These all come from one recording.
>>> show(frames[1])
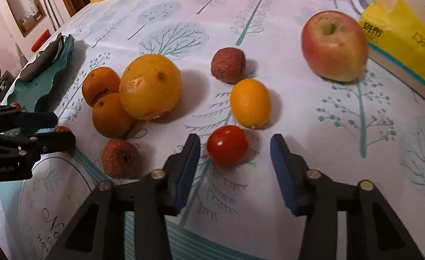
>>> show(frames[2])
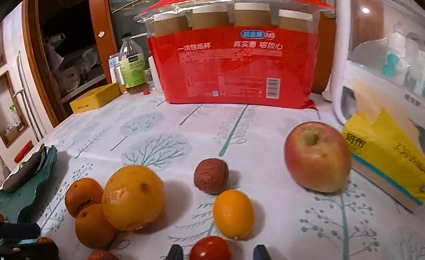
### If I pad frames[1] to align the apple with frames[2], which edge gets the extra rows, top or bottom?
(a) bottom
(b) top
b

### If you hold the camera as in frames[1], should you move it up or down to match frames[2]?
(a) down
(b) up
b

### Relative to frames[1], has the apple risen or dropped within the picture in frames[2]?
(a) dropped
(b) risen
a

